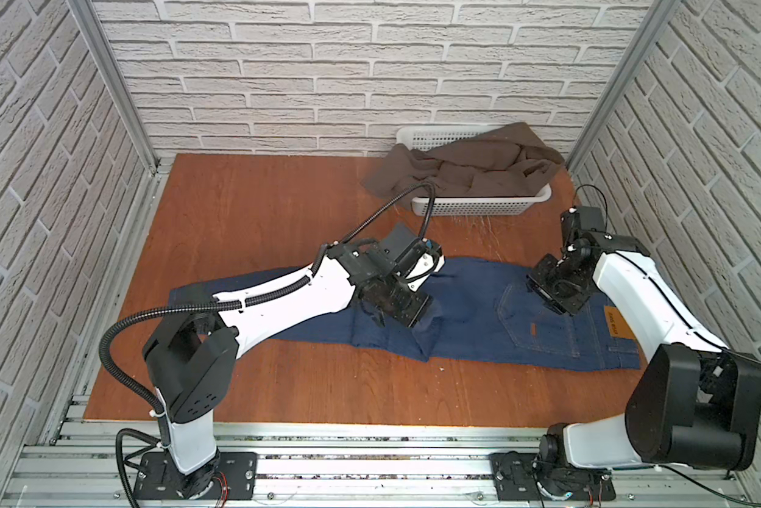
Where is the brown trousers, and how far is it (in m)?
(509, 160), 1.150 m
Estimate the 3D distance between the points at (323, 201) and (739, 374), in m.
0.868
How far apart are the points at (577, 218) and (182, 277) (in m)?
0.815
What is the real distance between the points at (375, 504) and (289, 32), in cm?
94.0
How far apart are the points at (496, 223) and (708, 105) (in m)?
0.476
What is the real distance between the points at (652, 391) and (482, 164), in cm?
77.7
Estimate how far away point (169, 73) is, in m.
1.066
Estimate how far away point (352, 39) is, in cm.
100.7
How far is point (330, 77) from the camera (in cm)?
108.3
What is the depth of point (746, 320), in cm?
73.8
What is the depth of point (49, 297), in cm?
84.0
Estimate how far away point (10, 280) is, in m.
0.734
